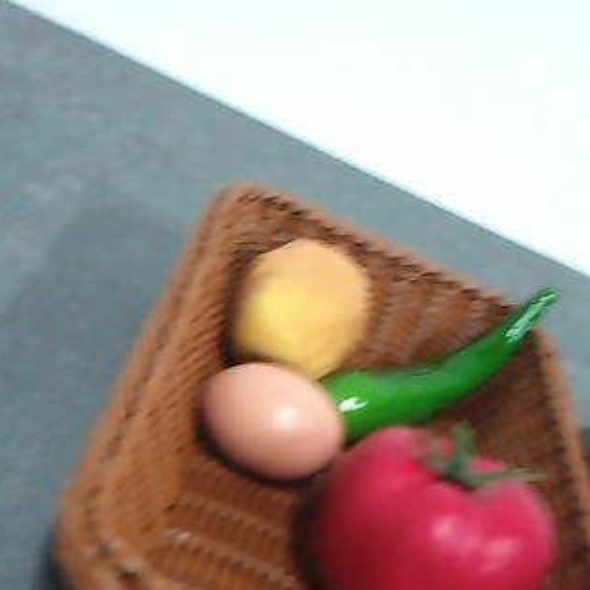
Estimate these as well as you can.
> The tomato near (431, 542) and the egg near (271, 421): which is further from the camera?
The egg lies farther out.
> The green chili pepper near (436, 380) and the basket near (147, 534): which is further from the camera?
The green chili pepper lies farther out.
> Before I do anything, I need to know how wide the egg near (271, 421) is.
It's about 5.7 centimetres across.
